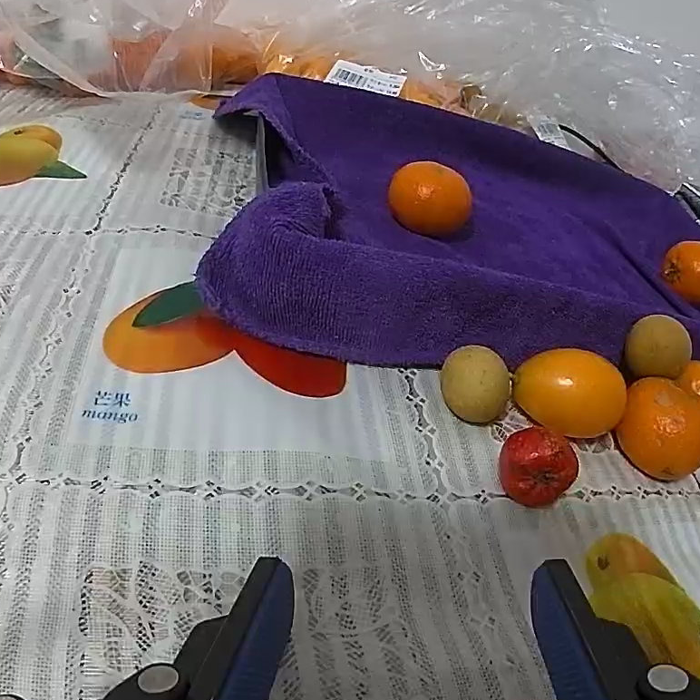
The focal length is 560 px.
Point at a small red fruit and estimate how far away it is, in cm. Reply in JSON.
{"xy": [538, 469], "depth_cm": 16.3}
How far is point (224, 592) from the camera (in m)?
0.122
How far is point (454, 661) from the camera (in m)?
0.129
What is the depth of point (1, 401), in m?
0.129
